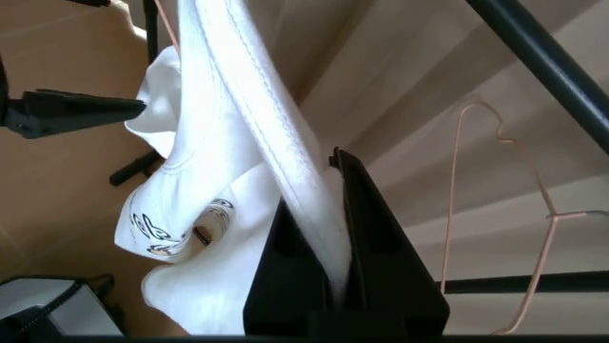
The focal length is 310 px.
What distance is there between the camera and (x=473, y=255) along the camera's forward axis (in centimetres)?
73.3

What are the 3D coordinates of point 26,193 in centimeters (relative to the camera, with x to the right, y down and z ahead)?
(-97.4, 7.7, 104.3)

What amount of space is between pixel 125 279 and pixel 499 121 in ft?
3.972

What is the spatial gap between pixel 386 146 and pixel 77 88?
4.192 feet

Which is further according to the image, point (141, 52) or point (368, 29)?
point (141, 52)

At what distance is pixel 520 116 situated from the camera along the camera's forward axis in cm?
48.4

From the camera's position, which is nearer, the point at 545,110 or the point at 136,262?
the point at 545,110

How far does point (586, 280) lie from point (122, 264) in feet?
4.074

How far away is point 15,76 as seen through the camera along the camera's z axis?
3.810 feet

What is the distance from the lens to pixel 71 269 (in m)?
1.017

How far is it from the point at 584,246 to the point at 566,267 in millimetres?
67

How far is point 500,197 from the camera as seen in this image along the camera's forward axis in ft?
1.902

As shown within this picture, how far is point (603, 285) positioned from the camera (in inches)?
10.96

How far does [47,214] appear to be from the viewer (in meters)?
1.047

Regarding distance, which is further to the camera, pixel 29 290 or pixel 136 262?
pixel 136 262

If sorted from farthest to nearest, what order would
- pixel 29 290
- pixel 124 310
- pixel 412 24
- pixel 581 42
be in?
pixel 124 310 → pixel 29 290 → pixel 412 24 → pixel 581 42

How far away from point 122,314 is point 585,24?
1346mm

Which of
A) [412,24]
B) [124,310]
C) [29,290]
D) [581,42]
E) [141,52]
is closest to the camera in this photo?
[581,42]

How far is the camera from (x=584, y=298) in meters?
0.575

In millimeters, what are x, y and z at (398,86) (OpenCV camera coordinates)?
(192, -176, 625)

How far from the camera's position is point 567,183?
479 millimetres

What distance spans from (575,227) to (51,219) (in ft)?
4.764

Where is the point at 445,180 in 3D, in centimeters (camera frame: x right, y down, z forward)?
(31.0, 1.9, 66.8)
